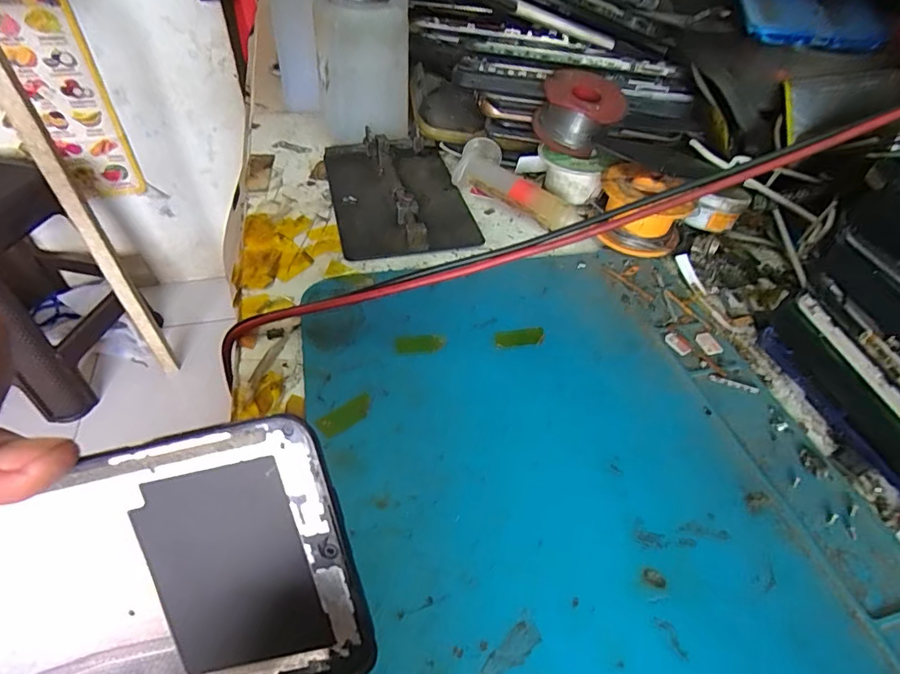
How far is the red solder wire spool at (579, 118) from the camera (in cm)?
30.8
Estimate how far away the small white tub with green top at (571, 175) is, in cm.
30.3
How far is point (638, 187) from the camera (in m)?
0.263
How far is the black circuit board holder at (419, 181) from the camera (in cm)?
30.2
